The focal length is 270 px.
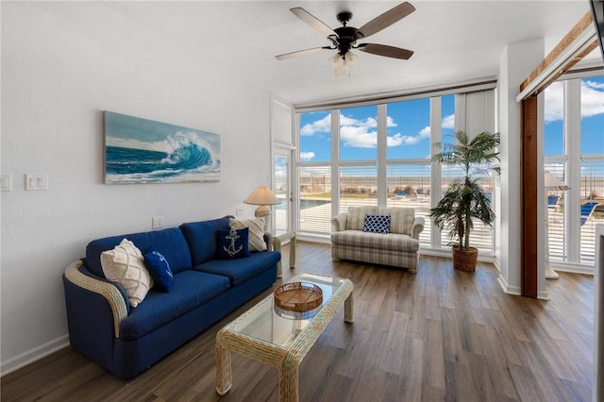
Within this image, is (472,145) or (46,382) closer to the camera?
(46,382)

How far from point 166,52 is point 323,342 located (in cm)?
341

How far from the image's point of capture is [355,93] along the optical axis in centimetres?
509

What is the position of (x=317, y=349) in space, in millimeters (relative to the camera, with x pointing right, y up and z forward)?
(125, -1193, 2180)

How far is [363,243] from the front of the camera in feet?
13.9

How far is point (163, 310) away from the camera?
1.99 metres

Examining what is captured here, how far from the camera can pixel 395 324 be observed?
2.55 m

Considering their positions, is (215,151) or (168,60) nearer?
(168,60)

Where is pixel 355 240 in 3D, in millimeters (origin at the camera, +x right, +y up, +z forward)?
(846, -622, 4309)

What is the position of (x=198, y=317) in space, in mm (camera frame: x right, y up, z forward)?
(-887, -1000, 2330)

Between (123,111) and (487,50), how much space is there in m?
4.22

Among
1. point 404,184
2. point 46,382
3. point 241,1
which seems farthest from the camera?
point 404,184

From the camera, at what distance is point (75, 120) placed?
230 cm

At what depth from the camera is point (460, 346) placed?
220cm

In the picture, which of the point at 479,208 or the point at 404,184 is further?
the point at 404,184

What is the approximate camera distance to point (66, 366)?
201 cm

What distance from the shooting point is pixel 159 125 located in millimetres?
2936

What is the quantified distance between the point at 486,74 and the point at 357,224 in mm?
3038

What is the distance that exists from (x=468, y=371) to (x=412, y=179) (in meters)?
3.52

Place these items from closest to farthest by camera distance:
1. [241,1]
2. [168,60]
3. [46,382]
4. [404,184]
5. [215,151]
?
1. [46,382]
2. [241,1]
3. [168,60]
4. [215,151]
5. [404,184]

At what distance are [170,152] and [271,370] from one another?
244 cm

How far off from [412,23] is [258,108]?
268cm

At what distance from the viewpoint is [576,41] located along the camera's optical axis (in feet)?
6.11
